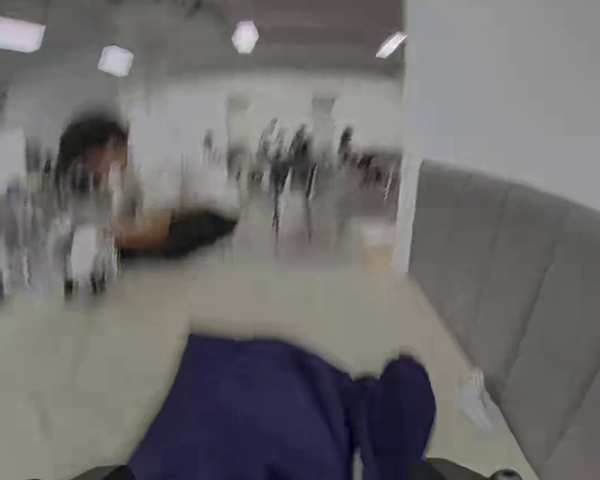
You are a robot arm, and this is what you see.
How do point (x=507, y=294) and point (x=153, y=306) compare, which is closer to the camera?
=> Point (x=507, y=294)
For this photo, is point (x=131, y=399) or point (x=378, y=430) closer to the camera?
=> Point (x=378, y=430)
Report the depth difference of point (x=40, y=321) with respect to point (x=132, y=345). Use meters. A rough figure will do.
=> 0.13 metres
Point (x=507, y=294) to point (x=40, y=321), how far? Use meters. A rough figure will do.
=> 1.31 metres
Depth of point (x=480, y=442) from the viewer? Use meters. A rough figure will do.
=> 0.41 metres
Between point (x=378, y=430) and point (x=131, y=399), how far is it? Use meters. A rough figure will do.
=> 0.47 metres
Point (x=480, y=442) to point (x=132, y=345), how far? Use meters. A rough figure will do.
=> 0.80 metres
